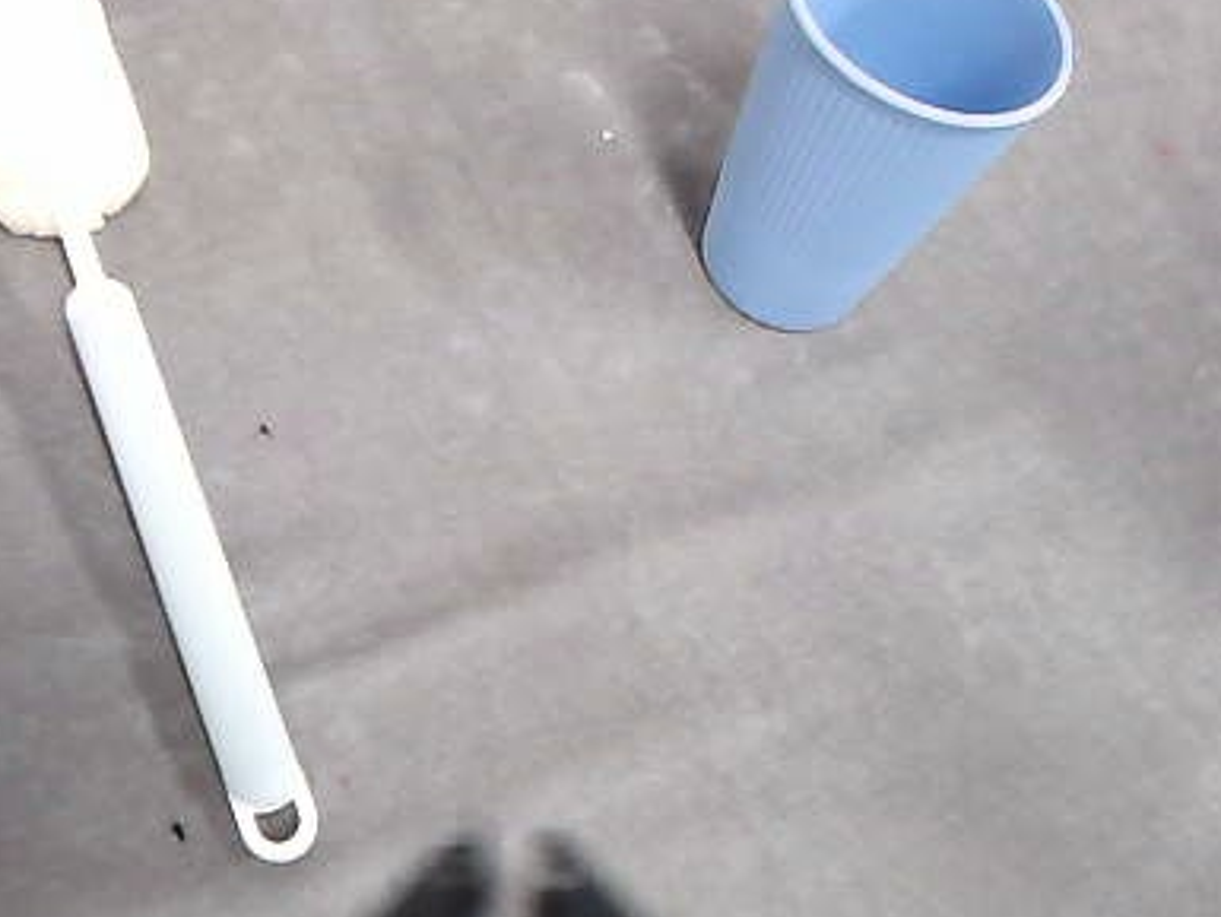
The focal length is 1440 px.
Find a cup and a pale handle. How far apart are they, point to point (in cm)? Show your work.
Cup: pixel (914, 49), depth ≈ 42.9 cm
Pale handle: pixel (153, 468), depth ≈ 37.6 cm
Difference in the image plane ≈ 24.9 cm
Depth difference = 42.9 − 37.6 = 5.3 cm
Distance = √(difference in the image plane² + depth difference²) = √(24.9² + 5.3²) = 25.5 cm
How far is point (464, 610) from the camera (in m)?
0.400
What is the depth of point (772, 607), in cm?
42.2
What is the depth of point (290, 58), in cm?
48.5
